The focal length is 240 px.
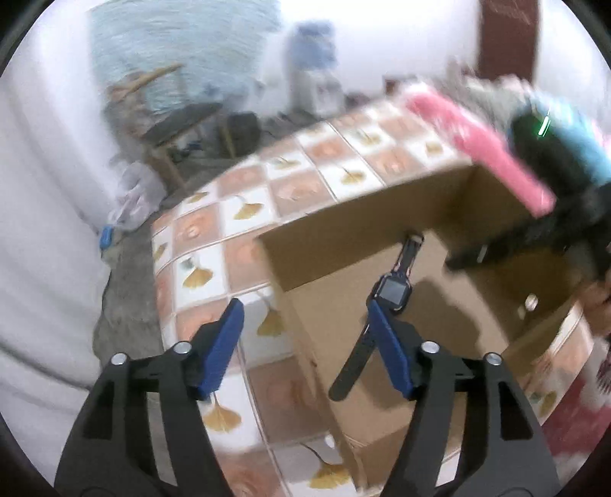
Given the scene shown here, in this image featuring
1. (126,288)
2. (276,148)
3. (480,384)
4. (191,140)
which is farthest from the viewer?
(191,140)

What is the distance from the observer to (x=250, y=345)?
0.251 meters

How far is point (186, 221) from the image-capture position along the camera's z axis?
386mm

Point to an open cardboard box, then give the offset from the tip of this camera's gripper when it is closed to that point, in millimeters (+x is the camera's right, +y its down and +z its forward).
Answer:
(305, 248), offset (-2, -30, 111)

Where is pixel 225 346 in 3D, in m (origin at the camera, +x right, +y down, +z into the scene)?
(-0.034, 0.042, 0.086)

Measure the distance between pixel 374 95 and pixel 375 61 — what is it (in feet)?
1.046

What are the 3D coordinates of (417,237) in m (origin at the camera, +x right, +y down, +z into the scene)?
(0.146, -0.009, 0.292)

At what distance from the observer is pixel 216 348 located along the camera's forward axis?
0.255ft

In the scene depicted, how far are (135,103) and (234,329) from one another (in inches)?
62.78

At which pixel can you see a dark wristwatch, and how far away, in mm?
[388,292], 230 mm

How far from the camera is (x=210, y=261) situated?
32.8cm

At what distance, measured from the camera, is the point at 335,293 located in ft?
0.892

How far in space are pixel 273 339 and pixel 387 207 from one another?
19.6 cm

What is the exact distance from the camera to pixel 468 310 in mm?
231

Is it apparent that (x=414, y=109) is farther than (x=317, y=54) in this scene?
No

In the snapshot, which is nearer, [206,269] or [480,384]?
[480,384]

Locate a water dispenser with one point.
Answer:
[313,77]

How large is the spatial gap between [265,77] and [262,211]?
149.9 cm

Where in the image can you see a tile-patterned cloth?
(243, 182)

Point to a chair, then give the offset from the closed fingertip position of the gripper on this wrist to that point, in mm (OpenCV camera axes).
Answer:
[180, 127], offset (-583, -568, 733)

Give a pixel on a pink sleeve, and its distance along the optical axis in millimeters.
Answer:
(484,145), 389 millimeters

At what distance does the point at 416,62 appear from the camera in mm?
1453

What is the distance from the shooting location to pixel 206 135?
1.300 metres
